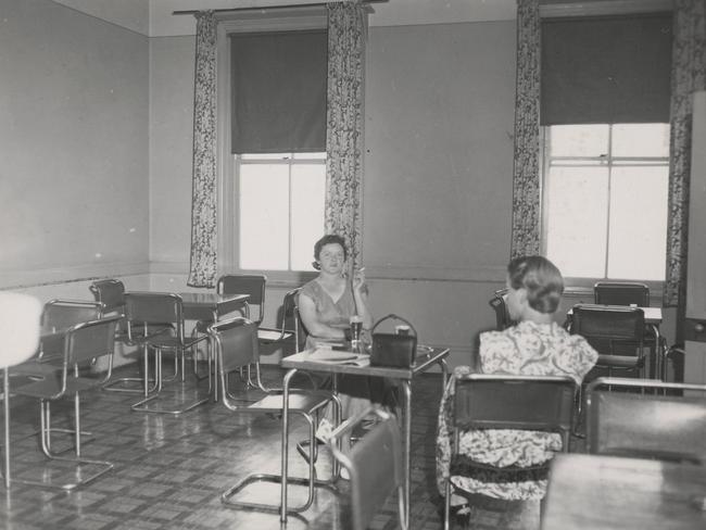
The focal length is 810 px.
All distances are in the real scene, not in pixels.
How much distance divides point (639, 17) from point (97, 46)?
182 inches

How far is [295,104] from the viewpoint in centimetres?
751

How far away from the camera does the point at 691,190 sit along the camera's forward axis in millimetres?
4828

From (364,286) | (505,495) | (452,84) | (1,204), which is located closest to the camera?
(505,495)

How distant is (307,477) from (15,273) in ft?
9.98

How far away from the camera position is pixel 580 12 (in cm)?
683

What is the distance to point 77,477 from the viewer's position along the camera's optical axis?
14.1 feet

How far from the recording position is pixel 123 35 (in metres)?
7.44

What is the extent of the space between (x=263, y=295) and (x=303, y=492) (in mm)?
3182

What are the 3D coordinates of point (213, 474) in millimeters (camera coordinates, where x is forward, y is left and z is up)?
(4406, 760, -1138)

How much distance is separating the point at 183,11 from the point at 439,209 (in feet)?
10.2

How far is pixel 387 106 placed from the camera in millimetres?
7328

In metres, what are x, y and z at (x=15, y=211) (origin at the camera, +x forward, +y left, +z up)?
(6.11, 2.55, 0.41)

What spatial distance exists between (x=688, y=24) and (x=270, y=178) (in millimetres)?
3869

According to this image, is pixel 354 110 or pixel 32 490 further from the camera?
pixel 354 110

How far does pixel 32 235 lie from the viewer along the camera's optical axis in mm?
6289

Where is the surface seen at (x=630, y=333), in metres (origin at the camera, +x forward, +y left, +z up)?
(5.14, -1.76, -0.44)

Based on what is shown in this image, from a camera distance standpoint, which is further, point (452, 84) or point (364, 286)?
point (452, 84)

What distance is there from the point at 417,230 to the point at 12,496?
4.28 metres

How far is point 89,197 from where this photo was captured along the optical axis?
23.0 feet

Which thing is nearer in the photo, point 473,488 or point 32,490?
point 473,488

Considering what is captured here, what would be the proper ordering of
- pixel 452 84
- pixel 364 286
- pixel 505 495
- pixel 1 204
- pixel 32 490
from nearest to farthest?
pixel 505 495 → pixel 32 490 → pixel 364 286 → pixel 1 204 → pixel 452 84

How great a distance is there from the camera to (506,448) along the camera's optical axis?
3033mm
